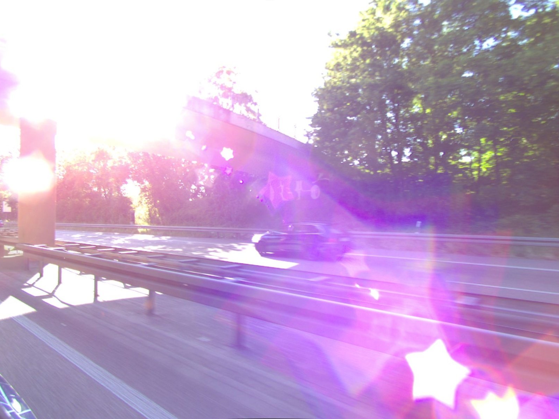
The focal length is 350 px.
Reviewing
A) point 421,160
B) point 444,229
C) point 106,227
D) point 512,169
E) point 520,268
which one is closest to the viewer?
point 520,268

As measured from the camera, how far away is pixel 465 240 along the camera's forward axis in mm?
14701

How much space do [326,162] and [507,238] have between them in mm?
10471

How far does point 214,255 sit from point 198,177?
23561 millimetres

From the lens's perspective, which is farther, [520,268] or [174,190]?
[174,190]

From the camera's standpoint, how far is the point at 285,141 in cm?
1992

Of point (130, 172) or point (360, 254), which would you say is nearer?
point (360, 254)

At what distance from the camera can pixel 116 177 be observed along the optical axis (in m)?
32.4

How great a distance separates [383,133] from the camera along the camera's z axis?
1872cm

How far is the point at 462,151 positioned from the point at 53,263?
20.6 metres

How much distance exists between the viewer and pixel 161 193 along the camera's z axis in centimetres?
3608

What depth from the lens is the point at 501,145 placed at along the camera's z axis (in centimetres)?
1935

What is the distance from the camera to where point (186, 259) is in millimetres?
13875

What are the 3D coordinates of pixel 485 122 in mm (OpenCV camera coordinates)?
(10235, -4214, 17564)

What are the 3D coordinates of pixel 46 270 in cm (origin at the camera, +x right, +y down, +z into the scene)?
(-677, 172, 997)

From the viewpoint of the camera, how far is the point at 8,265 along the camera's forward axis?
10.7 meters

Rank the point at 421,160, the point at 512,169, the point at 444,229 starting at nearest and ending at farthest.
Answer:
the point at 512,169 → the point at 444,229 → the point at 421,160

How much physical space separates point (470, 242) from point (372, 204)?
7199 mm

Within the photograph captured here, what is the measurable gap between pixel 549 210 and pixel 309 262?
12.9 metres

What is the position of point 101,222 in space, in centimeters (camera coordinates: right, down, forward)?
(-2229, 162, 4321)

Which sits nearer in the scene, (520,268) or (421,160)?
(520,268)

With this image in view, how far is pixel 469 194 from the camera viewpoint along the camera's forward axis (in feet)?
59.7

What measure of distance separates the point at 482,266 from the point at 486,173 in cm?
1330
